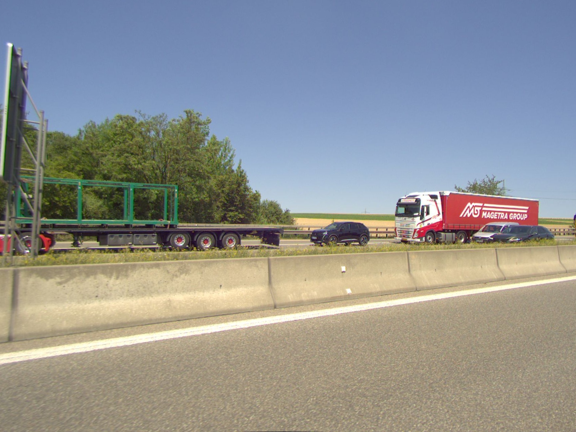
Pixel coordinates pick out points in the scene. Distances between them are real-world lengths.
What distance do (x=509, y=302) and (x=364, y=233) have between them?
17388 millimetres

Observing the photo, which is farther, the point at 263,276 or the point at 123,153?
the point at 123,153

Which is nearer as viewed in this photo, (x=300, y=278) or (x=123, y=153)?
(x=300, y=278)

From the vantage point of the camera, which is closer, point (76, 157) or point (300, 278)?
point (300, 278)

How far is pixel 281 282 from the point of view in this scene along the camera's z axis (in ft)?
20.4

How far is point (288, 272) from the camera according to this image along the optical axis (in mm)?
6304

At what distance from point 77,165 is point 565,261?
34.8m

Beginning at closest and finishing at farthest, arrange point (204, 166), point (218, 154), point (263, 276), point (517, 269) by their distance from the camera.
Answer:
1. point (263, 276)
2. point (517, 269)
3. point (204, 166)
4. point (218, 154)

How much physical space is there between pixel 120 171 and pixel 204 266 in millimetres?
28832

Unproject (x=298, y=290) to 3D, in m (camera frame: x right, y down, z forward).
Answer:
(0.18, 1.26, 6.24)

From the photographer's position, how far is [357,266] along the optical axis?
718 cm

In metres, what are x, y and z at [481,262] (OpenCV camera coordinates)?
(5.08, 1.18, 9.36)

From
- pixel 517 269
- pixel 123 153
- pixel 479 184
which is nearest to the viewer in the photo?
pixel 517 269

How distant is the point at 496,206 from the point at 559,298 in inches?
1077

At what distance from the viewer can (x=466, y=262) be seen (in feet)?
29.6

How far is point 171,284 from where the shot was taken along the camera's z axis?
523 cm

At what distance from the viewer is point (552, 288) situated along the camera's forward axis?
805 centimetres

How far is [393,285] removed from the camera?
7.43 m

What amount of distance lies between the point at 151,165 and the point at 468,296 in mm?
32676

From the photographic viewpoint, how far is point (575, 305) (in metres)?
6.46

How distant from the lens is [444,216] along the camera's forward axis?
27526 millimetres

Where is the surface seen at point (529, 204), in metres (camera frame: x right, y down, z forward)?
(22.79, -1.02, 33.70)

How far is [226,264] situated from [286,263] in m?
1.12
